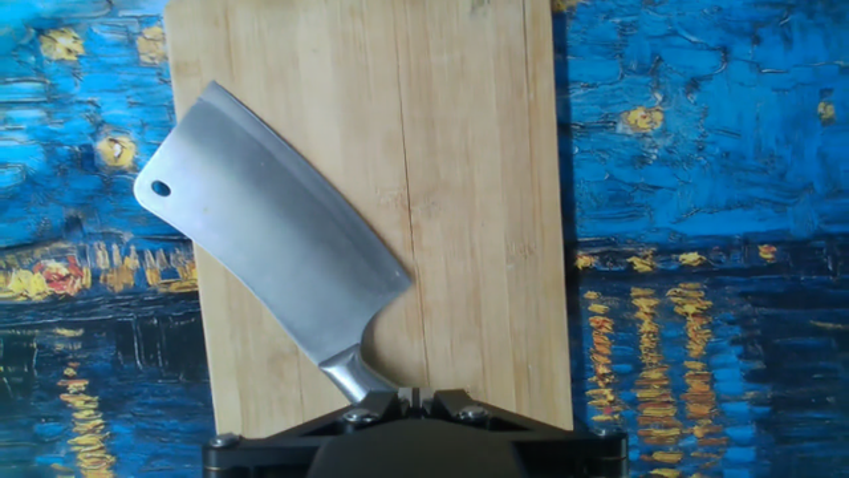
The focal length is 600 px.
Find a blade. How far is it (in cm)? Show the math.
Position in the image: (231, 186)
Edge pixels: (172, 134), (370, 316)
Apparent size = √((370 - 172)² + (316 - 134)²) = 269 px
Actual size ≈ 16.5 cm
Distance from the camera = focal length × actual size / apparent size = 600 × 16.5 / 269 = 36.8 cm
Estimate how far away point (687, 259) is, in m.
0.410
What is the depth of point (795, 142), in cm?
40.4
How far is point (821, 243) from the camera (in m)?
0.413
